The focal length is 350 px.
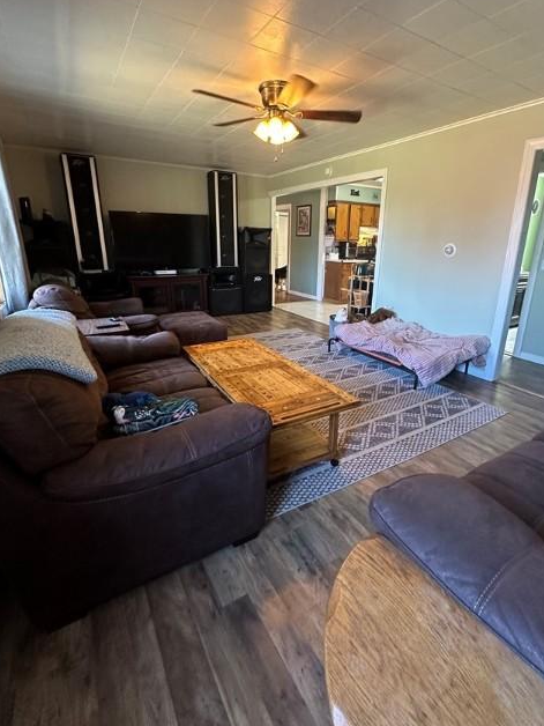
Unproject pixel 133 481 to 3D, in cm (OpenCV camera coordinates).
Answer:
(-46, 39, 124)

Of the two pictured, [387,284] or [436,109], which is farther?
[387,284]

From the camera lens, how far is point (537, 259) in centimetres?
375

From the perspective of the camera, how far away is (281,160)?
5.07 m

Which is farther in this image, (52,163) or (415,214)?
(52,163)

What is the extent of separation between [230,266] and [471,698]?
5994 millimetres

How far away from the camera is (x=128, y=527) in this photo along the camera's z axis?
4.23 ft

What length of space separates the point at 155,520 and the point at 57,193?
18.0ft

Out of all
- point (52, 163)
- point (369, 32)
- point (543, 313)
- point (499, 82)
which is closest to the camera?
point (369, 32)

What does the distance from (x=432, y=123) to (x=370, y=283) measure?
2730 millimetres

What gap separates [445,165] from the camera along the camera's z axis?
3.43m

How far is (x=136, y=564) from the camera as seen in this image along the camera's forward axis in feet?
4.49

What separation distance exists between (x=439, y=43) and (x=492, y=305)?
7.40 feet

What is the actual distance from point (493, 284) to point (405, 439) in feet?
6.46

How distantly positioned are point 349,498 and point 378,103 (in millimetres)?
3097

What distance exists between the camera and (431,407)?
2832 millimetres

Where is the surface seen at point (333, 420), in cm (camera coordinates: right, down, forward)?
(36, 32, 203)

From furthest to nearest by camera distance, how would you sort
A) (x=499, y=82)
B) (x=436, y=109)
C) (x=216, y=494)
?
(x=436, y=109) > (x=499, y=82) > (x=216, y=494)

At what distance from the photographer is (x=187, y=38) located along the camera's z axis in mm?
2006

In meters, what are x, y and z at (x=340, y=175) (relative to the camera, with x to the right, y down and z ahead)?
(0.98, -2.69, 4.75)

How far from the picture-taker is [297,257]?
7698 millimetres

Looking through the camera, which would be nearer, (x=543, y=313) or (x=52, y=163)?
(x=543, y=313)

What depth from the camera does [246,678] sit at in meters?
1.20
